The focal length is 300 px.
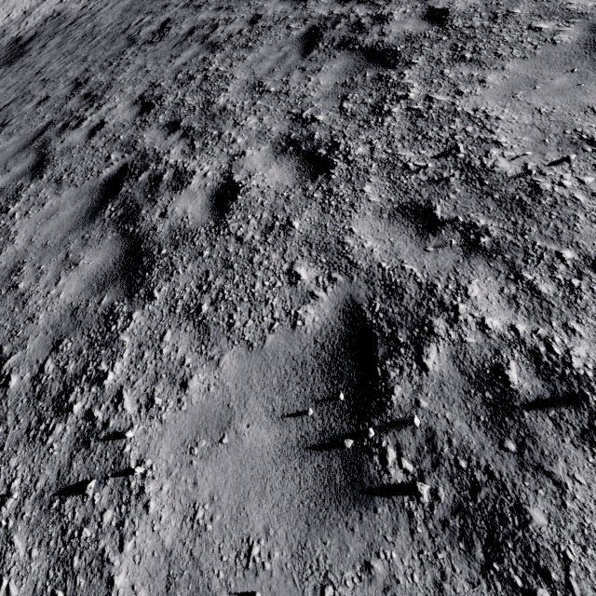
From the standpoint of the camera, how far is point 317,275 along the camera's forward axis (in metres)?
2.35

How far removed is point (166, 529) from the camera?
1671 millimetres

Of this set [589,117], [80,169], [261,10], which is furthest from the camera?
[261,10]

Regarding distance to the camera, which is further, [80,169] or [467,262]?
[80,169]

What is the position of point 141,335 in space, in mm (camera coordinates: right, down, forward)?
(-1307, 314, 2482)

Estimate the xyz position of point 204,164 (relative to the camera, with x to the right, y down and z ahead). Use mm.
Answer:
(-1167, -1666, 3715)

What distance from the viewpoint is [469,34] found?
3.71 m

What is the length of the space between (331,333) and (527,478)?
4.02 ft

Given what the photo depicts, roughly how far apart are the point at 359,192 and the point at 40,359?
127 inches

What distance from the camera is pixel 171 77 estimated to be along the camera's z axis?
19.1 ft

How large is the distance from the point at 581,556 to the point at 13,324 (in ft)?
14.8

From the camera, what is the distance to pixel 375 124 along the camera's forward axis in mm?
3227

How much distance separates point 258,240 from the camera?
2.73 m

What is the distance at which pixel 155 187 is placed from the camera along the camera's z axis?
3721 mm

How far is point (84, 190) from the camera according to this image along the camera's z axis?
4.22m

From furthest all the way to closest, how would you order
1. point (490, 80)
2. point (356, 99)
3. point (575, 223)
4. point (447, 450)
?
point (356, 99), point (490, 80), point (575, 223), point (447, 450)

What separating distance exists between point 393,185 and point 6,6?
104 ft

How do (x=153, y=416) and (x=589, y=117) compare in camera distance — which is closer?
(x=153, y=416)

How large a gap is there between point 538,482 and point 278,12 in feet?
27.8

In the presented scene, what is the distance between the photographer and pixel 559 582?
4.03 feet

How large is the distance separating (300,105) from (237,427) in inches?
154

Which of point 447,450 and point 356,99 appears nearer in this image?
point 447,450

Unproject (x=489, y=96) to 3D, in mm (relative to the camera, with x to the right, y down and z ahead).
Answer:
(1909, -2011, 2973)
